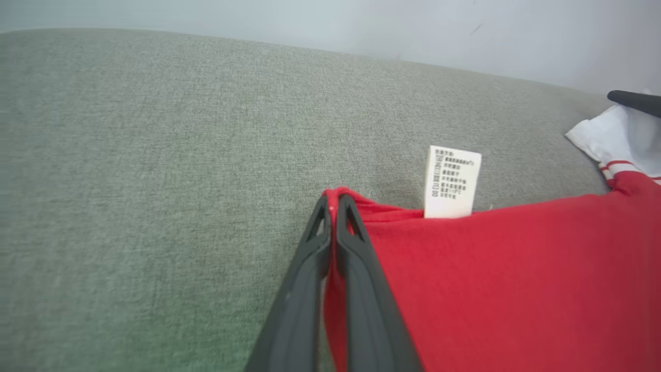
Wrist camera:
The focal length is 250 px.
Q: How far is the point at 160,308 from the point at 232,289 (cm)? No need to be exact.
A: 3 cm
Q: How far is the point at 100,354 from the point at 254,286 (cm)? No need to be exact.
A: 6 cm
Q: How far is the point at 121,345 from the point at 50,284 (cm)? No need to be exact.
A: 4 cm
Q: How far is the point at 254,286 from me, looking through this camera (cm)? No need to be exact.
A: 11 cm
Q: What is the depth value of the point at 100,354 (cm)? No need to be exact.
A: 9 cm
Q: Need depth of the point at 160,308 from the camera. (Unit: cm) No need to be exact.
A: 10 cm
